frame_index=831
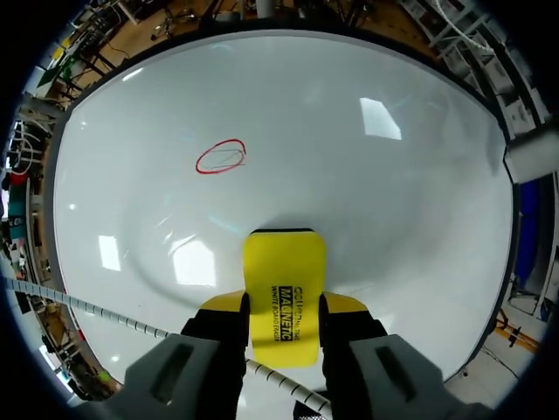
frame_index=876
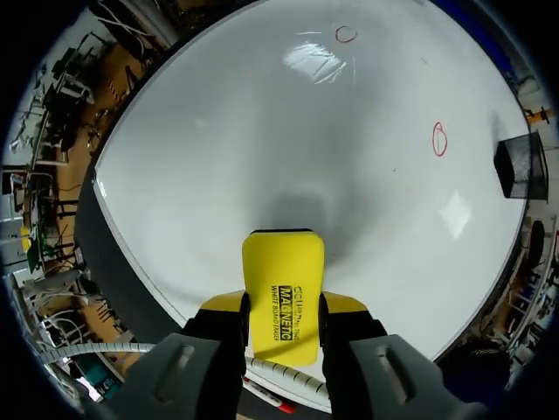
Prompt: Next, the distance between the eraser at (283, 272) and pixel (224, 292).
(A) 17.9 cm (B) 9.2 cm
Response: B

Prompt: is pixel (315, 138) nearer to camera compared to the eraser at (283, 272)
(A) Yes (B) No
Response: B

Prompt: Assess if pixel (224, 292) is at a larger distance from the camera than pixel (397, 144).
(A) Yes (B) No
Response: A

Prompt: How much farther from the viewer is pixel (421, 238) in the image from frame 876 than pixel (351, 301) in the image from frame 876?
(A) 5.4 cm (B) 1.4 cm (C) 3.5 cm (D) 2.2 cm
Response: A

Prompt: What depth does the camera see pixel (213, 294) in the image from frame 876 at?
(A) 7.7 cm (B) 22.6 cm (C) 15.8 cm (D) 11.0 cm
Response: C

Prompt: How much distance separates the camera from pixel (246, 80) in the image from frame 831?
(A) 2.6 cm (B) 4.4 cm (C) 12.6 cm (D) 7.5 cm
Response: C

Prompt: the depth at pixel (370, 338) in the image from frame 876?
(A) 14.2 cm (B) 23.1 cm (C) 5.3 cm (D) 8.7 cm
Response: C

